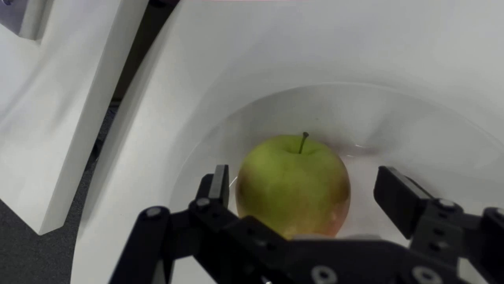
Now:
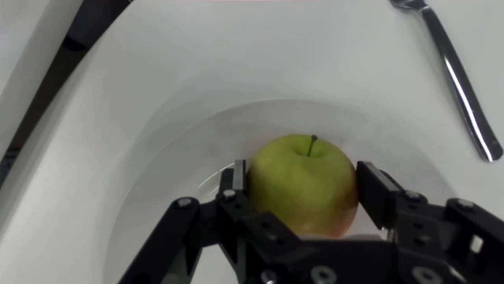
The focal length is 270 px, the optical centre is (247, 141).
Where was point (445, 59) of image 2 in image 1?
out of view
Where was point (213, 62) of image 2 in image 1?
[296, 28]
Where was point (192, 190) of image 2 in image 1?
hidden
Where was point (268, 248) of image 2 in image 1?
on the gripper
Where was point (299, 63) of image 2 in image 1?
[403, 29]
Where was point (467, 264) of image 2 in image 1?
on the gripper
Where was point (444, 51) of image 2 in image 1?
out of view
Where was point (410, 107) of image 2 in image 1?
out of view
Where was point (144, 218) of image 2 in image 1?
hidden
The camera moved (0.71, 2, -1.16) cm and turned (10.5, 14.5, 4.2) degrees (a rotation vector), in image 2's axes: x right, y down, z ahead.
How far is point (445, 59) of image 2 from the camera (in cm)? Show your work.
In image 1: out of view, so can't triangulate
Depth by eye ~ 19.9 cm
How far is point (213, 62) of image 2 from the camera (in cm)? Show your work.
In image 1: (296, 28)
Lens distortion: small
Without the rotation = (296, 28) rotated by (-10.5, -14.5, -4.2) degrees = (220, 83)
Disparity in y = 83 - 62 = 21 px
Pixels from centre = 83 - 141 = -58 px
Depth = (focal length * move down - pixels from centre * move ahead) / disparity = (270 * 2 - (-58) * (-1.16)) / 21 = (540 - 67.28) / 21 = 472.72 / 21 = 22.5 cm
